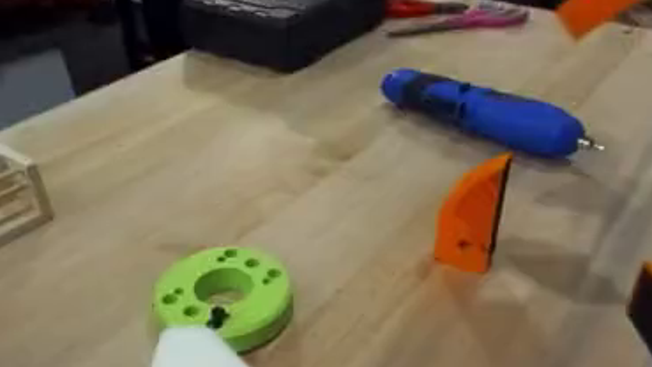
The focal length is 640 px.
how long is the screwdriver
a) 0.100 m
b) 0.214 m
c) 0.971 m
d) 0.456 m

b)

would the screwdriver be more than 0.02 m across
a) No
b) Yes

b)

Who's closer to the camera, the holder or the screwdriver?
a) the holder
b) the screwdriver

a)

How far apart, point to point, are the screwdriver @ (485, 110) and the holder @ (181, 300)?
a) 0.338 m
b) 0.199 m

a)

